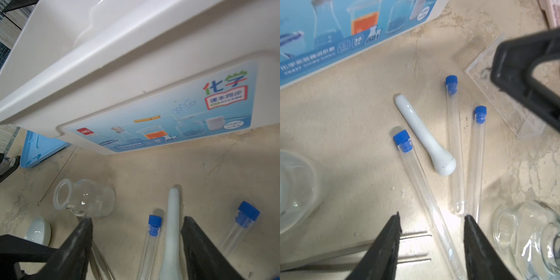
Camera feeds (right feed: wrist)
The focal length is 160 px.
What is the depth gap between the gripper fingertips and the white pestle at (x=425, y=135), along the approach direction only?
Approx. 9.6 centimetres

